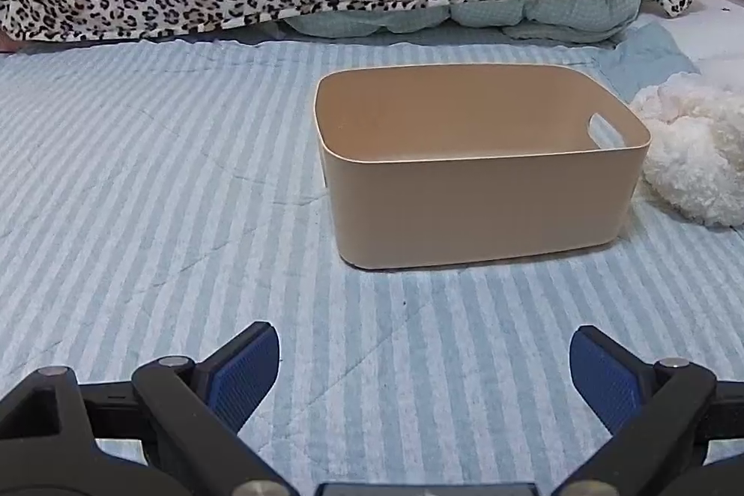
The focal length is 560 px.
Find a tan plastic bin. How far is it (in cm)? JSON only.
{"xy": [485, 189], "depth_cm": 43.2}
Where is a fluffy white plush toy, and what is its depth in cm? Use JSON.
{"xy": [706, 153], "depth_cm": 53.9}
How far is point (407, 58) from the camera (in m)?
0.89
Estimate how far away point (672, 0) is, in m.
0.98
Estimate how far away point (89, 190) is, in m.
0.52
